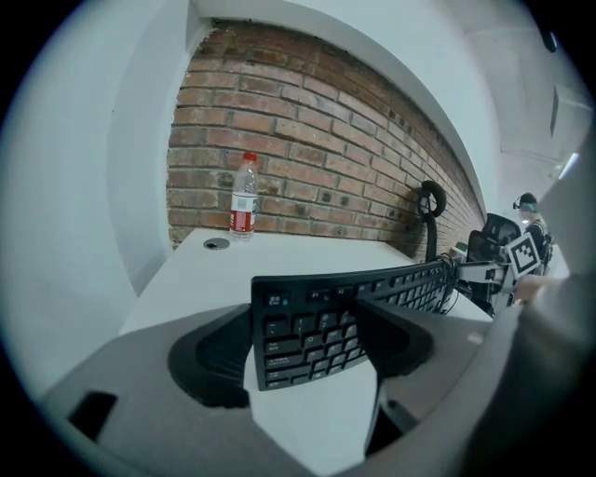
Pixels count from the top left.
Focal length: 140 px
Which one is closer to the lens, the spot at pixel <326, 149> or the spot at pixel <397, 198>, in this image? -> the spot at pixel <326, 149>
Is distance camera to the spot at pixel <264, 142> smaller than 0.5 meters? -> yes
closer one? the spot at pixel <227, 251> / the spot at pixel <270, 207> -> the spot at pixel <227, 251>
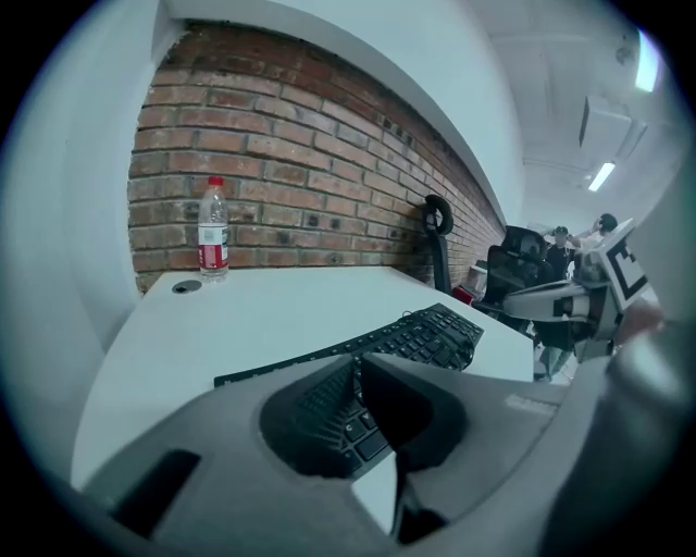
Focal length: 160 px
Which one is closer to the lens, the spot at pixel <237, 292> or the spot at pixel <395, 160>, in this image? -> the spot at pixel <237, 292>
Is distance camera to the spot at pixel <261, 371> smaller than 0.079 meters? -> no
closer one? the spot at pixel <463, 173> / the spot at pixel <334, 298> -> the spot at pixel <334, 298>
